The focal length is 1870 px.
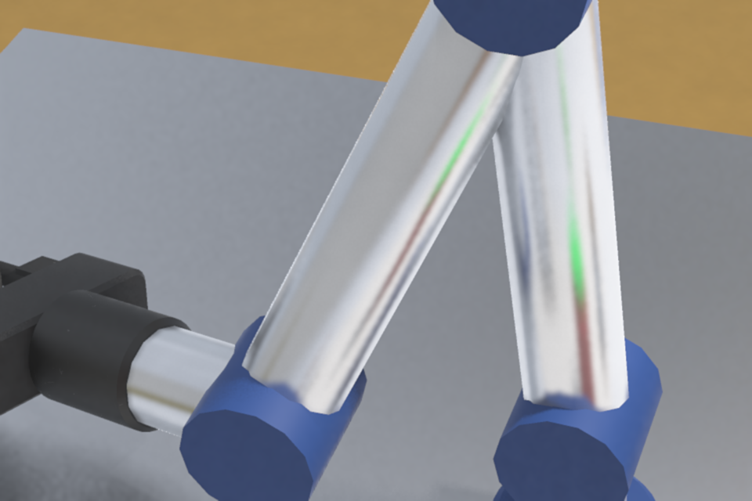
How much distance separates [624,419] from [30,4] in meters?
2.450

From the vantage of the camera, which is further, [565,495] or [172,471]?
[172,471]

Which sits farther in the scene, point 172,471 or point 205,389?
point 172,471

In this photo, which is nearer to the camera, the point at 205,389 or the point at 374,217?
the point at 374,217

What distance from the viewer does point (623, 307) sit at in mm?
1106

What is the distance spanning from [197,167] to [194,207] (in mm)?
44

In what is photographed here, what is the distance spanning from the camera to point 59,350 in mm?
900

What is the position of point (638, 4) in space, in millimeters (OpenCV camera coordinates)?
(434, -407, 3091)

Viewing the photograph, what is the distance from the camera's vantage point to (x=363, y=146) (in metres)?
0.782

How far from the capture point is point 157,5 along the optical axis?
3.143 m

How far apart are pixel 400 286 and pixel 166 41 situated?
229.8 centimetres

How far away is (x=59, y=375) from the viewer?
90.1 centimetres

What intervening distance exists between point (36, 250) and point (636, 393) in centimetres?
44.8

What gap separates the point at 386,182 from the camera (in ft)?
2.539

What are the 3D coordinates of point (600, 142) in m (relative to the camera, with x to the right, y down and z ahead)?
(0.094, -0.045, 0.782)

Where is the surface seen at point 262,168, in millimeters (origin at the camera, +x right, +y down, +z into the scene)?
(-75, -54, 1231)

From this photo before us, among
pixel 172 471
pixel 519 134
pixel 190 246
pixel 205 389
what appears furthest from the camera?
pixel 190 246

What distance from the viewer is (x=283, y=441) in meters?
0.817

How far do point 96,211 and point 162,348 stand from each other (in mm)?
341

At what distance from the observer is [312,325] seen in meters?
0.809

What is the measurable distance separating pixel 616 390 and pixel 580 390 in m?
0.020

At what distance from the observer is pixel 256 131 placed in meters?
1.266

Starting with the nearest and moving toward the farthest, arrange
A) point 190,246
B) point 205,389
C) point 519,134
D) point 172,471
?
point 519,134, point 205,389, point 172,471, point 190,246
